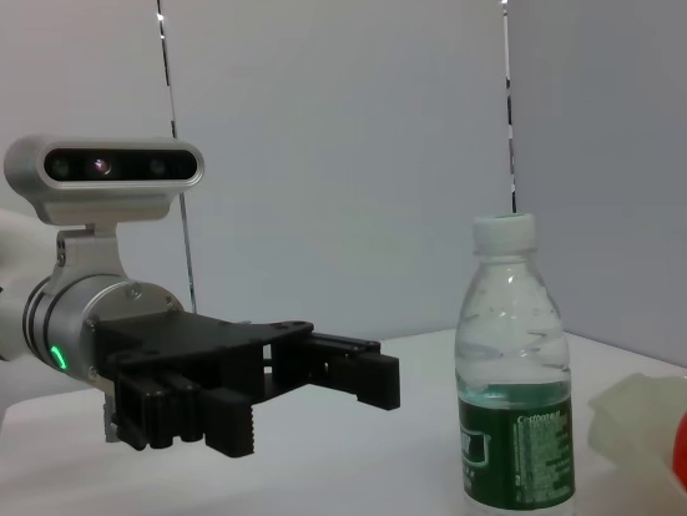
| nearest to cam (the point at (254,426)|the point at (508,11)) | The point at (254,426). |
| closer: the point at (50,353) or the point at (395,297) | The point at (50,353). |
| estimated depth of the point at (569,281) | 846 millimeters. |
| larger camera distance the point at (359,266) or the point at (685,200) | The point at (359,266). |
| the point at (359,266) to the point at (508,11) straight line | 343 millimeters. |
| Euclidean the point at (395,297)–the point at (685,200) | 349 millimeters. |
